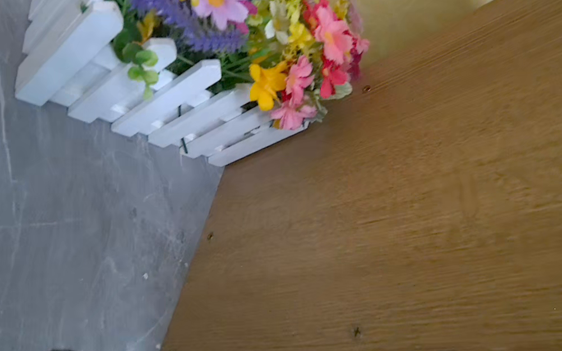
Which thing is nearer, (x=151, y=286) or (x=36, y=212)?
(x=36, y=212)

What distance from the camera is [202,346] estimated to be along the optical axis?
262 mm

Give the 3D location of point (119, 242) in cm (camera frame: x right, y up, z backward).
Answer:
(-12.6, -4.8, -28.1)

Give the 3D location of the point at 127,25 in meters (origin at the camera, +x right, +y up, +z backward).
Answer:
(-0.092, 0.084, -0.212)

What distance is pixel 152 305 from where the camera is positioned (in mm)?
290

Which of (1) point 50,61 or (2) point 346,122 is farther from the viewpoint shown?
(2) point 346,122

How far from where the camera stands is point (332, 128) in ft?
1.05

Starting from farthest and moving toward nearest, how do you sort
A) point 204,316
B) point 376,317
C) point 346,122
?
point 346,122
point 204,316
point 376,317

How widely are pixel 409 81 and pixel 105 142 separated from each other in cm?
24.3

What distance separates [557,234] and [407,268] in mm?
64

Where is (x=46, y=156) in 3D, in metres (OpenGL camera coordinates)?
(-0.168, 0.013, -0.252)

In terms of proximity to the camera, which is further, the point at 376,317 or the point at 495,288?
the point at 376,317

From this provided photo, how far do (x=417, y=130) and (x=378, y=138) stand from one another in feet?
0.09

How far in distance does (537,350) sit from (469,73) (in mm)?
167

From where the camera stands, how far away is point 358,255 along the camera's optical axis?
227mm

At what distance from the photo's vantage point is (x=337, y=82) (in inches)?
10.32

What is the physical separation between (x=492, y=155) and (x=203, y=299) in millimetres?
215

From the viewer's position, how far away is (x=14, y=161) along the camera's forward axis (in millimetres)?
235

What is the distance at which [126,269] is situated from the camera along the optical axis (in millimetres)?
280

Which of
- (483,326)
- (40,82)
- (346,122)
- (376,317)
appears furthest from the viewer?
(346,122)

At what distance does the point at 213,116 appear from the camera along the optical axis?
299 mm

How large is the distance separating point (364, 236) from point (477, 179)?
66mm

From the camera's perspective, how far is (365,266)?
0.720 ft
